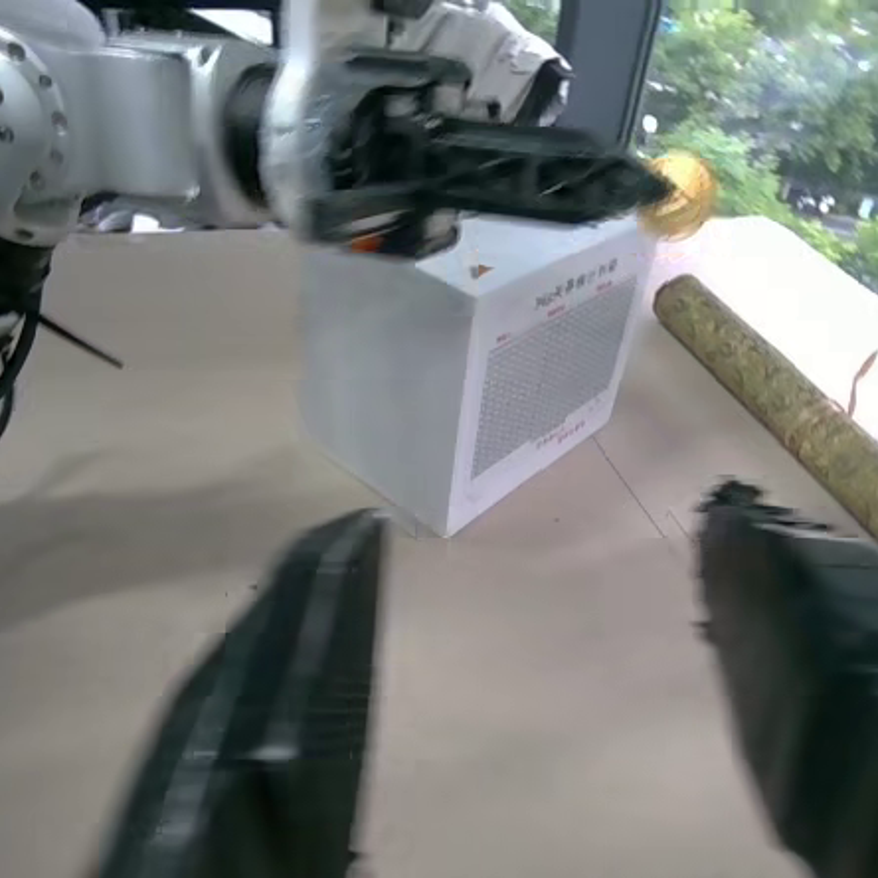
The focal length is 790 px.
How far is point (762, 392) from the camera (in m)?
0.525
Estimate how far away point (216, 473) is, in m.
0.436
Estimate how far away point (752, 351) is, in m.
0.533
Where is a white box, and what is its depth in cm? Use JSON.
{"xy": [473, 370], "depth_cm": 35.9}
